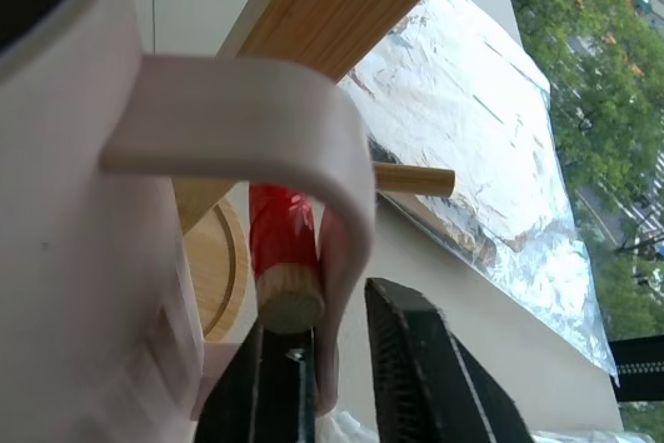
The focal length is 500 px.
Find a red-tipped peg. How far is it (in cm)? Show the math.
Position in the image: (281, 244)
Opposite edges: (252, 261), (317, 253)
Apparent size = sqrt((317 - 252)**2 + (261 - 253)**2) = 65 px
Real size ~ 1.0 cm
Depth = focal length * real size / apparent size = 500 * 1.0 / 65 = 7.7 cm
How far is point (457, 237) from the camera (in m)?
0.337
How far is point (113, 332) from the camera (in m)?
0.072
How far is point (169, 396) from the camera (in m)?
0.096
